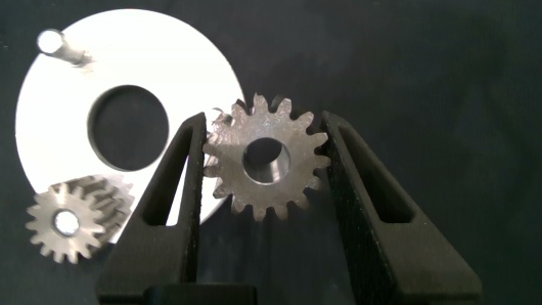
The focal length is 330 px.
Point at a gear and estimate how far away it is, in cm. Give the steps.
Position in the image: (264, 183)
Opposite edges: (242, 211), (290, 101)
Size in pixels = sqrt((290 - 242)^2 + (211 - 101)^2) = 120 px
Real size: about 4.0 cm
Distance = focal length * real size / size in pixels = 330 * 4.0 / 120 = 11.0 cm
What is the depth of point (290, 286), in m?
0.20
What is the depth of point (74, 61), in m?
0.19
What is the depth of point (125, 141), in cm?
20.3
